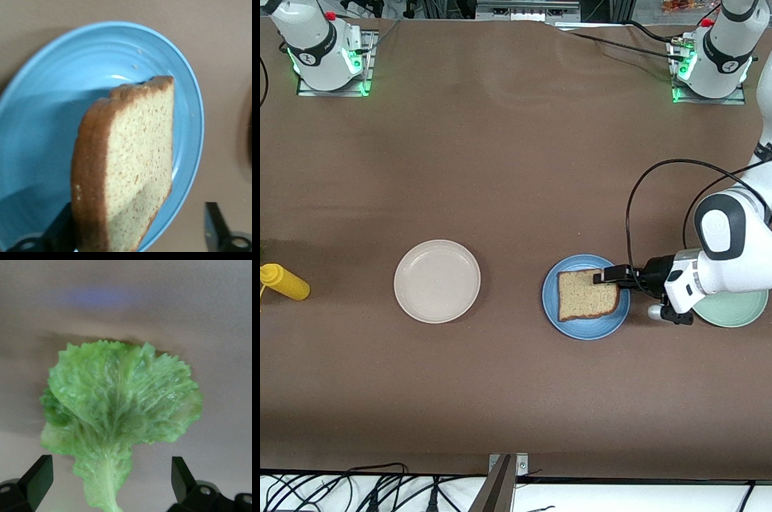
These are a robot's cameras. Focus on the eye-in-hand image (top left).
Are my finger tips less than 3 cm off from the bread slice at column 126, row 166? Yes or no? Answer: No.
